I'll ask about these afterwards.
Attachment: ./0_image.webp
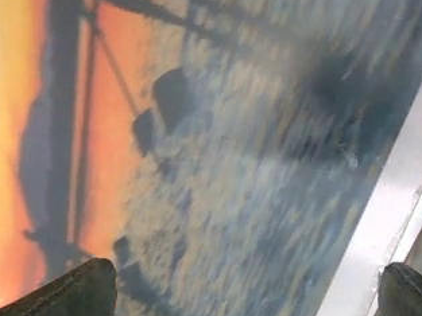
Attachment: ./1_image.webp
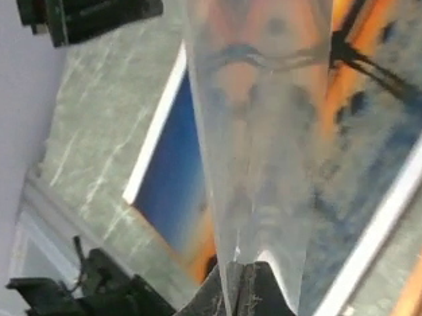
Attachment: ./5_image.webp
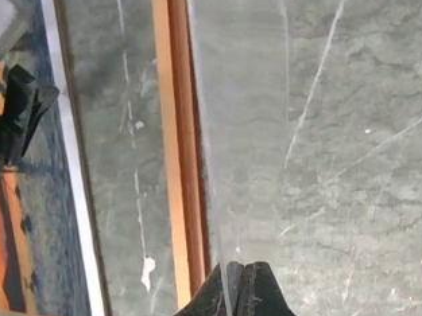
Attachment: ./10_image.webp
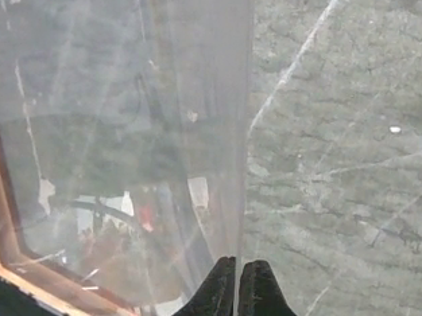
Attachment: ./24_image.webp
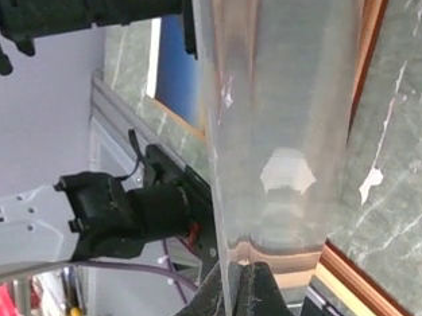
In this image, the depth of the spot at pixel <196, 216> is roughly 656 mm.
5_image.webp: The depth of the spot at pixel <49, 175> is 578 mm.
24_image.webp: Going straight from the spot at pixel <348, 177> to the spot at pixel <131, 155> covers 412 mm.
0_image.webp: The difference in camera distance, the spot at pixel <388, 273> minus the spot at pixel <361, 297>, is -50 mm.
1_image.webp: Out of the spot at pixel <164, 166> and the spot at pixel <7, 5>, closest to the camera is the spot at pixel <164, 166>.
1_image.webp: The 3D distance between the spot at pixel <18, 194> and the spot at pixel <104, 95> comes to 248 mm.
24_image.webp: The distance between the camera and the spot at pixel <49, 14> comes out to 356 mm.
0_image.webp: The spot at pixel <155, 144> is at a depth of 195 mm.
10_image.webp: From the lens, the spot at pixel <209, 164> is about 297 mm away.
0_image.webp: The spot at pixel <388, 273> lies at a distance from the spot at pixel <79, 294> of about 68 mm.
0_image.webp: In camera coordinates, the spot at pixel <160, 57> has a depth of 179 mm.
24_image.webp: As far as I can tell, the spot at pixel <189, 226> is 657 mm from the camera.
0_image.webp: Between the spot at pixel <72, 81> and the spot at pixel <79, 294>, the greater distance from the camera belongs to the spot at pixel <72, 81>.
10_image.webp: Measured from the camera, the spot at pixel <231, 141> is 281 mm away.
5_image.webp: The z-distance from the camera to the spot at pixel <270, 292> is 111 mm.
